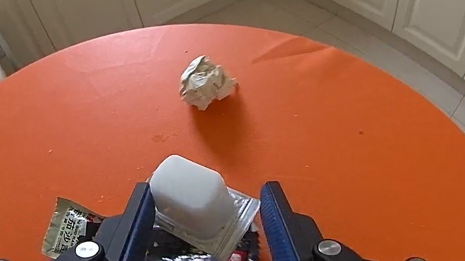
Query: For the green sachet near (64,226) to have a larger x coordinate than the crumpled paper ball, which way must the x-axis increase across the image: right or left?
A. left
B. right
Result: A. left
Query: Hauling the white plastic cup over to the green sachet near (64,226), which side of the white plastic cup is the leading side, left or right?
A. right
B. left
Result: B. left
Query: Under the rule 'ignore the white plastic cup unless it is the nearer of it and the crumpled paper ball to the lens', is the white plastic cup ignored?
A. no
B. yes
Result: A. no
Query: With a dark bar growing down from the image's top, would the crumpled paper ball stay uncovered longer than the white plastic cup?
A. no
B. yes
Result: A. no
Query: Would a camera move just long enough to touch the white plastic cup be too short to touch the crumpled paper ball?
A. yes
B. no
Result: A. yes
